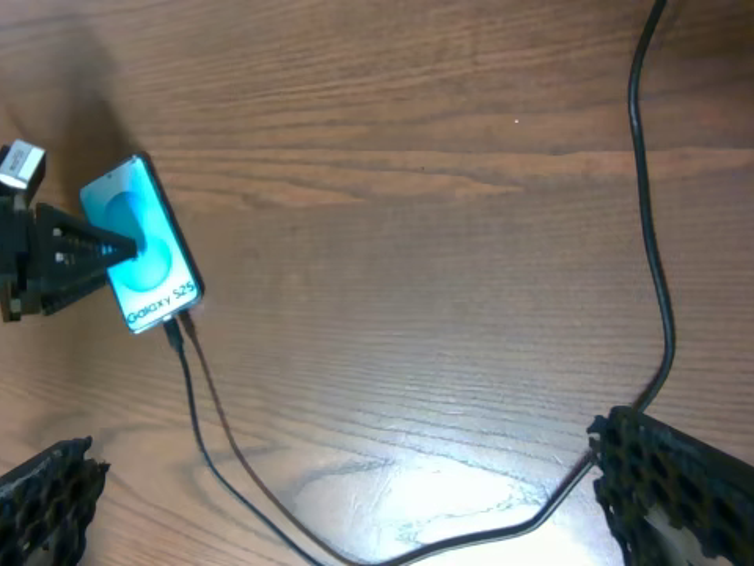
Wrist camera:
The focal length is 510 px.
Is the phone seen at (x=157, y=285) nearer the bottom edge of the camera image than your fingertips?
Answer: no
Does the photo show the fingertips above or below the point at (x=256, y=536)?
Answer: above
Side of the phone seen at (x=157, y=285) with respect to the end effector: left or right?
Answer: left
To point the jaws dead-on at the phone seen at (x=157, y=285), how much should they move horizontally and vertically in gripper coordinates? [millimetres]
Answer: 143 millimetres left and 111 millimetres down
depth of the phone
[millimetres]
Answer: ~430 millimetres
